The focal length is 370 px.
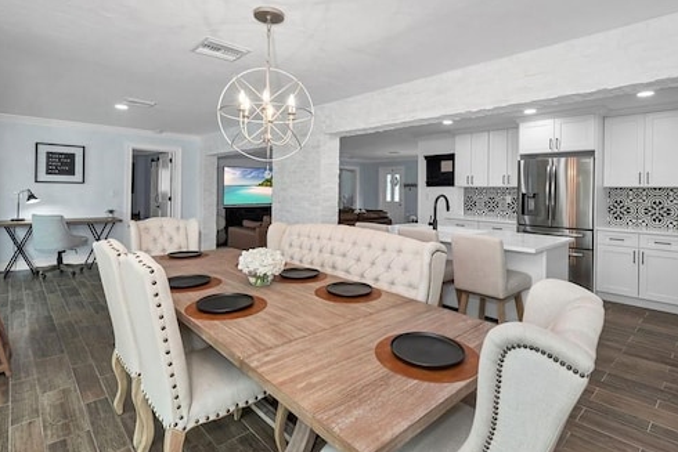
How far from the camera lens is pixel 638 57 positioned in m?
2.00

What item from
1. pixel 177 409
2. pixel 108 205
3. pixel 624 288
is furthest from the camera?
pixel 108 205

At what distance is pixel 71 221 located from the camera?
19.0 feet

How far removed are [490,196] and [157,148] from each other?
19.3 feet

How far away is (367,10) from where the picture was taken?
6.44 feet

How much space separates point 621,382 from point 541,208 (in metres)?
2.56

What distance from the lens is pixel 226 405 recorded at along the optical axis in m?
1.67

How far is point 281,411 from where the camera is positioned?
1876mm

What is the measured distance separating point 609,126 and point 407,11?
3697 mm

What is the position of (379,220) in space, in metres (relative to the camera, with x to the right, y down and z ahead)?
(0.91, -0.14, 7.91)

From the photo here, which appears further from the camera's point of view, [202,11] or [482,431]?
[202,11]

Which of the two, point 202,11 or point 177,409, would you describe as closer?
point 177,409

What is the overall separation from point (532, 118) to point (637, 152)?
4.03ft

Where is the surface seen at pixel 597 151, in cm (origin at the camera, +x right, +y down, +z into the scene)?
(308, -90, 416)

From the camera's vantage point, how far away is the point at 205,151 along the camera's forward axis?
23.1ft

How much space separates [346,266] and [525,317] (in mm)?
1620

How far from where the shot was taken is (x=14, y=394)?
248cm

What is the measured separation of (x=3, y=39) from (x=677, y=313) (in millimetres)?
6393

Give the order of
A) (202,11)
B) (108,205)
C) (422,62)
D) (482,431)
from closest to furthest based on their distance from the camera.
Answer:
(482,431), (202,11), (422,62), (108,205)

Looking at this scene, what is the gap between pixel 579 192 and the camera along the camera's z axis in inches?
169

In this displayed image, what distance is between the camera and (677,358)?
2805 millimetres

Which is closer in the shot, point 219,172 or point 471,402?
point 471,402

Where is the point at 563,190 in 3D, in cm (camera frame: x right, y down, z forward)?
(279, -45, 439)
